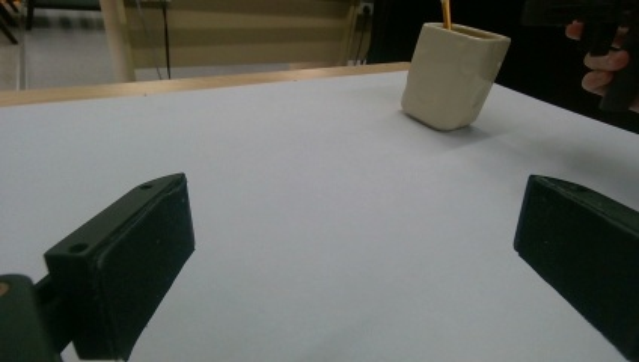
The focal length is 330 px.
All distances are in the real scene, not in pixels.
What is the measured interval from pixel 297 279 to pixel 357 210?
0.267ft

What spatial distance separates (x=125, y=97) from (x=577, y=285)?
398mm

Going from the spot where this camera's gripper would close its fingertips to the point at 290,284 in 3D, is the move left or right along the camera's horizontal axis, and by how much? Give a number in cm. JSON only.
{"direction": "left", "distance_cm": 2.7}

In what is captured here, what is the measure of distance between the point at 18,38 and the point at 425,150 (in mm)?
3336

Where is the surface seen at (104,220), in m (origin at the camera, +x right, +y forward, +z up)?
(-0.044, 0.066, -0.008)

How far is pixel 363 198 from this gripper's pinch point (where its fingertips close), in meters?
0.154

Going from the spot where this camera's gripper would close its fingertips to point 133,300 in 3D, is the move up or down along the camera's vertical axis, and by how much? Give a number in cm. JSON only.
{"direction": "down", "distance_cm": 2.2}

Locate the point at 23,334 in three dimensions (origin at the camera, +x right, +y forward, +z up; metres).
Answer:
(-0.041, 0.046, -0.021)

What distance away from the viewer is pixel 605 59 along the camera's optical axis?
0.326m

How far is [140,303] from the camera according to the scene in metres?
0.068

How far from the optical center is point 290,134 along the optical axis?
13.17 inches

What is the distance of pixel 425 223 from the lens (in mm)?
247

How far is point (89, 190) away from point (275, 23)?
5.349ft

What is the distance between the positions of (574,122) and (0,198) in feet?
2.187

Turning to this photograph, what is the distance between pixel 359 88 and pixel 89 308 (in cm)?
47.3

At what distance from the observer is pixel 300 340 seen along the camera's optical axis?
159 mm

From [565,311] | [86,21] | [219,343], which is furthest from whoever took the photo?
[86,21]

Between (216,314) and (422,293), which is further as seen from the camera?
(422,293)

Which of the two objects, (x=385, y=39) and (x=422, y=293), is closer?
(x=422, y=293)

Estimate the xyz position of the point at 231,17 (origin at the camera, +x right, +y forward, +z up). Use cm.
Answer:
(-40.8, 150.4, 75.7)

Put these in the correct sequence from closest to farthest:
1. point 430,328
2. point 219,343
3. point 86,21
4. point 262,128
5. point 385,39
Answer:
point 219,343 → point 430,328 → point 262,128 → point 385,39 → point 86,21

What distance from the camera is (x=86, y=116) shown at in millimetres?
301

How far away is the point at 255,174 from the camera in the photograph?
0.881 feet

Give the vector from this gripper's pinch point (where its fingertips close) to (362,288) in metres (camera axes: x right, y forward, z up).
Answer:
(0.015, 0.078, -0.061)

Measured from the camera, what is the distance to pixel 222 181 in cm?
25.3

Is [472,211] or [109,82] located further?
[109,82]

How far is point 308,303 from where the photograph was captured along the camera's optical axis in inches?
6.92
